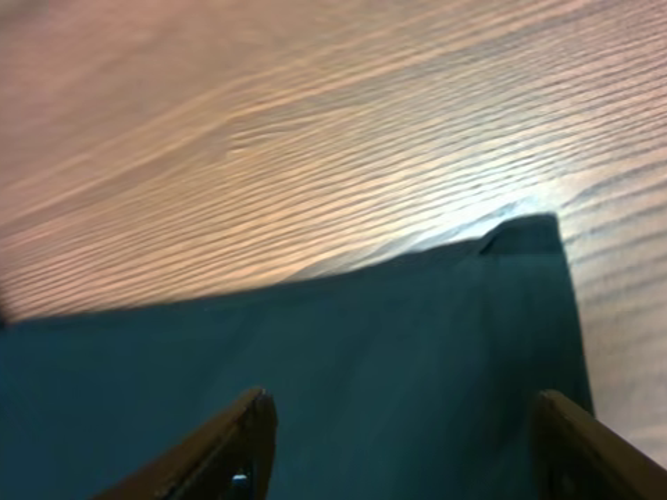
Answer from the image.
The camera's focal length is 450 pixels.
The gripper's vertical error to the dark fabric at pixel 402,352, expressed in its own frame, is 78 millimeters down.
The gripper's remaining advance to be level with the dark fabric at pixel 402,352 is 123 millimeters.
